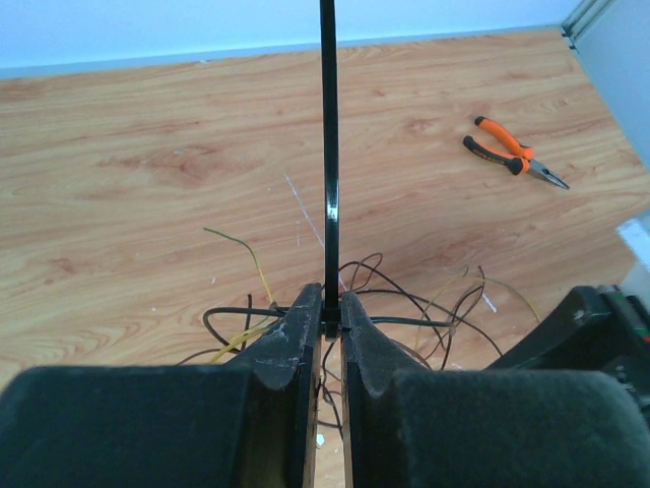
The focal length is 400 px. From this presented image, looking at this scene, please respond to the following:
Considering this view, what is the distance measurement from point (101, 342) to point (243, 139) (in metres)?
0.273

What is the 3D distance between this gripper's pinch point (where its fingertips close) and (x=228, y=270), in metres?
0.297

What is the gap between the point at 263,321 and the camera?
0.412 m

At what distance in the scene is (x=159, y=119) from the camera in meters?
0.472

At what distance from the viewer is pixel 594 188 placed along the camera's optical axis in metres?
0.583

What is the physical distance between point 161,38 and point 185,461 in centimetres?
58.0

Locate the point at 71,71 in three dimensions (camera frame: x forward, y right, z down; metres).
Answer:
(0.471, -0.313, -0.212)

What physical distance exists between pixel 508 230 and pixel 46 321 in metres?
0.535

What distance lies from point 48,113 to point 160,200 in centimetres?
16.7

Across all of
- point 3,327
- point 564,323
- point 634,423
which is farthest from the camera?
point 3,327

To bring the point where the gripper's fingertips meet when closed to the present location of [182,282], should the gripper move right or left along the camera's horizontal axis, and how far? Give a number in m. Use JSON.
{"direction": "left", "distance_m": 0.154}

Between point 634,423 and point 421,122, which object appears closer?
point 634,423

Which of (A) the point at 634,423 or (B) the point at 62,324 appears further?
(B) the point at 62,324

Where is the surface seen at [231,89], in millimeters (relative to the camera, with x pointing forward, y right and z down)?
(508, -129, -203)

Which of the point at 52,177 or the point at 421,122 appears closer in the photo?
the point at 52,177

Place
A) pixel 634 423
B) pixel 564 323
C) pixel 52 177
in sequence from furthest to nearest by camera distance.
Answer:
pixel 52 177 > pixel 564 323 > pixel 634 423

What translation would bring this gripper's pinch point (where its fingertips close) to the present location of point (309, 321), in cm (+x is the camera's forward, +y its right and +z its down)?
(-4.0, -0.5, 0.2)

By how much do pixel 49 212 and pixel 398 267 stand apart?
0.382 m

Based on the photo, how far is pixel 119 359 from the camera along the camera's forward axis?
1.224ft

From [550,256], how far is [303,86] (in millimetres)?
401

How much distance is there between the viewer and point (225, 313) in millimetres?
409

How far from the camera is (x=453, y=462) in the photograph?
3.0 cm

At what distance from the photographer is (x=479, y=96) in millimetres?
601

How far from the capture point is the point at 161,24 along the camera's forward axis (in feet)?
1.580

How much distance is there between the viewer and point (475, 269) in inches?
19.33

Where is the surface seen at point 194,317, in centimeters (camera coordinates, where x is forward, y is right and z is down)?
(40.1, -13.9, 7.1)

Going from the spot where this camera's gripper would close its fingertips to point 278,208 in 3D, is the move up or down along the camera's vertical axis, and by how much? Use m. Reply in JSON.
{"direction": "up", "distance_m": 0.064}
